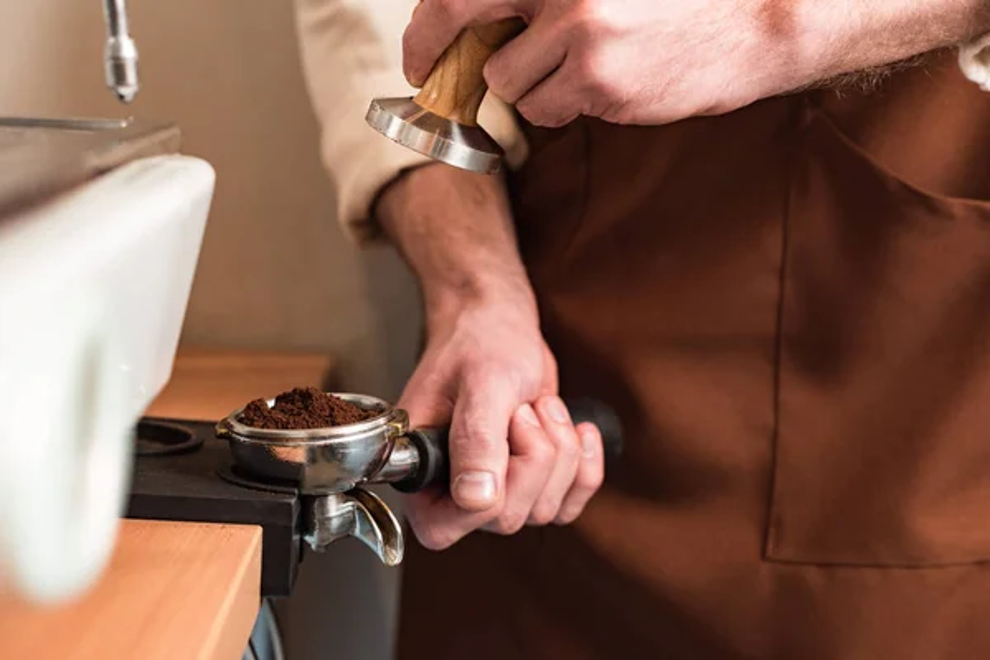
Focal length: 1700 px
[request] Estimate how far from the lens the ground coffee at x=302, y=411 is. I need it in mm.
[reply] 688 mm or so.
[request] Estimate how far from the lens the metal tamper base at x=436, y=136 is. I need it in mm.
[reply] 684 mm or so.
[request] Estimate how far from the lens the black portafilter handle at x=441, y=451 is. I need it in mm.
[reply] 748 mm or so.
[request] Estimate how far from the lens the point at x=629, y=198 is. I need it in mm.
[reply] 895 mm or so.
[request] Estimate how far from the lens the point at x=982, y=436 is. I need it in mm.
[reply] 854 mm or so.
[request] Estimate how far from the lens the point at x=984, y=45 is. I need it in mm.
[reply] 750 mm or so.
